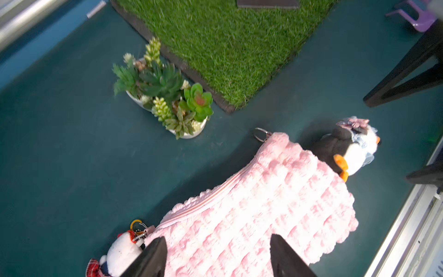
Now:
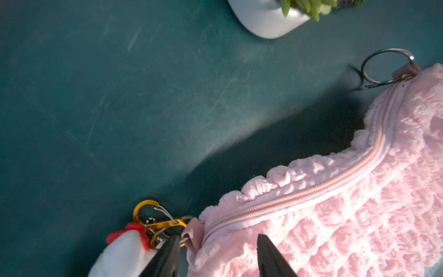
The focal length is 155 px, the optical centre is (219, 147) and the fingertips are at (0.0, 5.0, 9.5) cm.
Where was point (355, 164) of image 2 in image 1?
[215, 191]
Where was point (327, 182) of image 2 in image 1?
[202, 201]
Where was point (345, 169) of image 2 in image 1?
[211, 194]
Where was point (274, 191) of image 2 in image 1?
[183, 208]
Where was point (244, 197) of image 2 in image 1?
[171, 212]
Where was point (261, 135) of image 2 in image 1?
[195, 182]
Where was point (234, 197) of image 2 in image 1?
[168, 213]
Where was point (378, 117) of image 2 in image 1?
[250, 163]
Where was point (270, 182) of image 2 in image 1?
[183, 204]
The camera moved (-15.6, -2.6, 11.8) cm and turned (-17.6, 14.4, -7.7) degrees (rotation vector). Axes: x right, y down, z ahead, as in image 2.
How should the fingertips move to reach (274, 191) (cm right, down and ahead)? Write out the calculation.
In image 1: (183, 208)
Lens distortion: small
With the camera's turn undone = (183, 208) rotated by (17.6, -14.4, 7.7) degrees = (137, 153)
Parallax in x = 137 - 274 = -137 px
Pixels from centre = 137 - 219 = -82 px
Depth = (focal length · move right - pixels from centre · move ahead) / parallax = (155 · (-15.6) - (-82) · 11.8) / (-137) = (-2418 - (-967.6)) / (-137) = -1450.4 / (-137) = 10.6 cm
Right of the camera ≈ 3.8 cm
Down from the camera ≈ 2.8 cm
Offset = (right, down, depth) - fingertips = (3.8, 2.8, 10.6) - (0.0, 5.0, 9.5) = (3.8, -2.2, 1.1) cm
Between the fingers? no
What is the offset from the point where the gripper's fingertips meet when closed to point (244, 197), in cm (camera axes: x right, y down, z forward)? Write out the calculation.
In image 1: (171, 212)
Lens distortion: small
With the camera's turn undone = (171, 212) rotated by (17.6, -14.4, 7.7) degrees = (123, 156)
Parallax in x = 123 - 244 = -121 px
Pixels from centre = 123 - 219 = -96 px
Depth = (focal length · move right - pixels from centre · move ahead) / parallax = (155 · (-15.6) - (-96) · 11.8) / (-121) = (-2418 - (-1132.8)) / (-121) = -1285.2 / (-121) = 10.6 cm
Right of the camera ≈ 1.8 cm
Down from the camera ≈ 3.2 cm
Offset = (right, down, depth) - fingertips = (1.8, 3.2, 10.6) - (0.0, 5.0, 9.5) = (1.8, -1.8, 1.1) cm
Between the fingers? no
